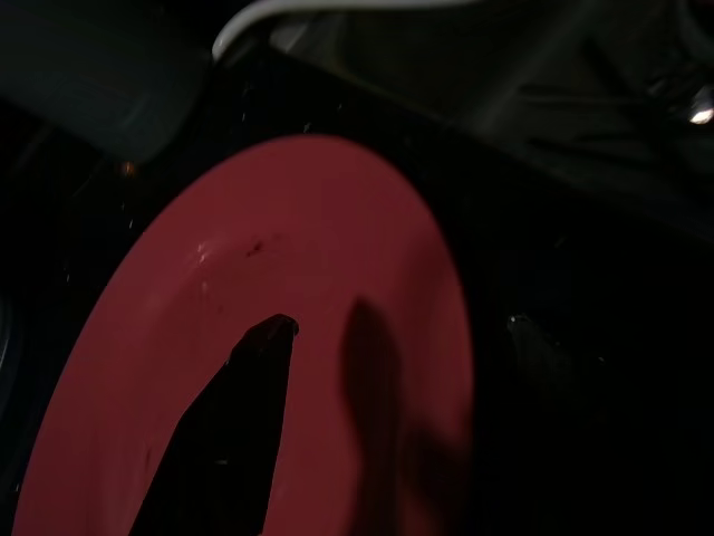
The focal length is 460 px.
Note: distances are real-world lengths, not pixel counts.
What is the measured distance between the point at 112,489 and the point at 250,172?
148 mm

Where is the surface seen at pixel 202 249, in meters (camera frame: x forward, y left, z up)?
(0.213, 0.075, 0.008)

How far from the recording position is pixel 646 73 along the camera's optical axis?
0.37 metres

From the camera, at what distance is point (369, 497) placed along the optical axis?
113 millimetres

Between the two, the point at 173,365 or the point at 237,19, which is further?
the point at 237,19

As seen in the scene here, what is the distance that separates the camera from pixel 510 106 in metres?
0.43

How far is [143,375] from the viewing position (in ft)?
0.70

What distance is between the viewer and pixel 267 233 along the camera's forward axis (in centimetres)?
17.8

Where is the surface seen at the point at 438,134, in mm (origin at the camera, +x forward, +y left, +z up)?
(172, -29, 50)

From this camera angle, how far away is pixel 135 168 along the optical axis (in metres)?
0.34

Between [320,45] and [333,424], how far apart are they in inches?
11.05

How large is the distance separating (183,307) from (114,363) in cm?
4.9

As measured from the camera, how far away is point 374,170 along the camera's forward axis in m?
0.14

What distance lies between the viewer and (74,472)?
7.97 inches

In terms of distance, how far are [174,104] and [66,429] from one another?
207 millimetres

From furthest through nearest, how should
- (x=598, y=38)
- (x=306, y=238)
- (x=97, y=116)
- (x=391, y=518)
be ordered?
1. (x=598, y=38)
2. (x=97, y=116)
3. (x=306, y=238)
4. (x=391, y=518)

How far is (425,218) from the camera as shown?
0.400ft

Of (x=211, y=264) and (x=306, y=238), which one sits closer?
(x=306, y=238)

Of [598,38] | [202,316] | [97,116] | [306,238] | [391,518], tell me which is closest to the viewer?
[391,518]

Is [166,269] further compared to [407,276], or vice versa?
[166,269]

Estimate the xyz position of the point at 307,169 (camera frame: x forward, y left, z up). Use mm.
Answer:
(167, 20, 36)

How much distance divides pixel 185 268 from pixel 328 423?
12.6cm
